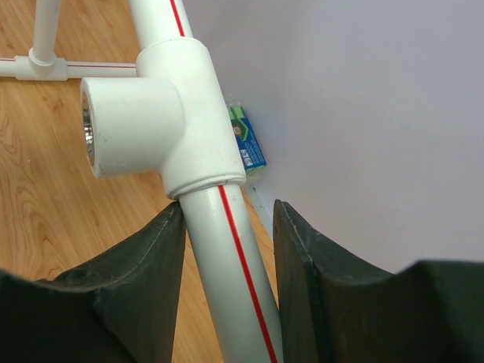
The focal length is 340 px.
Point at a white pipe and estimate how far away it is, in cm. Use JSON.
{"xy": [244, 343], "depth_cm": 11.3}
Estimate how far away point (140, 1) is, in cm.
14.7
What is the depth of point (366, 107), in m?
0.447
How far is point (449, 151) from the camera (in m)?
0.390
